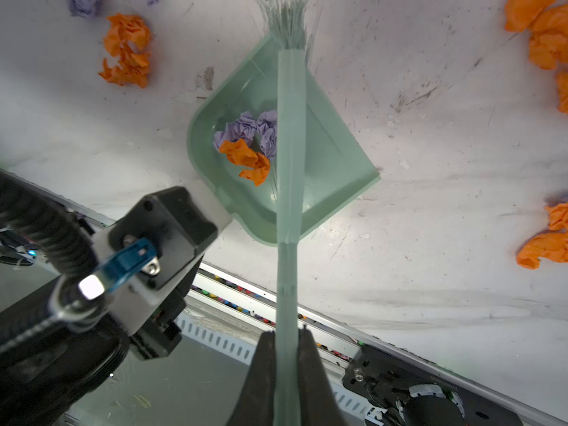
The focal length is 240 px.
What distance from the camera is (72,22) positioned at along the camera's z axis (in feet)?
0.722

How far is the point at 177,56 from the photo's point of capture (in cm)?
21.3

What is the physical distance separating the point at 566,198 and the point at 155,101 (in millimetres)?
371

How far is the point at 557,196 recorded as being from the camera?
0.198 meters

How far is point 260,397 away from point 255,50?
217 millimetres

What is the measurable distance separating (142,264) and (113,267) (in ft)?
0.036

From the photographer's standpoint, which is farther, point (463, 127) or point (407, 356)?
point (407, 356)

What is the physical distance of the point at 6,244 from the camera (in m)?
0.356

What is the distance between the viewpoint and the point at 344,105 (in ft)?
0.664

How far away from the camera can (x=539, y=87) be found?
174 millimetres

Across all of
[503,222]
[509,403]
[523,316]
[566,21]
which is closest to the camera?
[566,21]

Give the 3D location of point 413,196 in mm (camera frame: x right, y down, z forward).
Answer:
(119, -14, 220)

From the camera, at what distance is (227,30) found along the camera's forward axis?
198mm

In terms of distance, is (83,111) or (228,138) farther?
(83,111)

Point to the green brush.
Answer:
[290,185]

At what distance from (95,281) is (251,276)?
0.215 metres

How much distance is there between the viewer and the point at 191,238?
9.9 centimetres

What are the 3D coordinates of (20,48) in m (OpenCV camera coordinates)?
(-0.269, -0.157, 0.239)
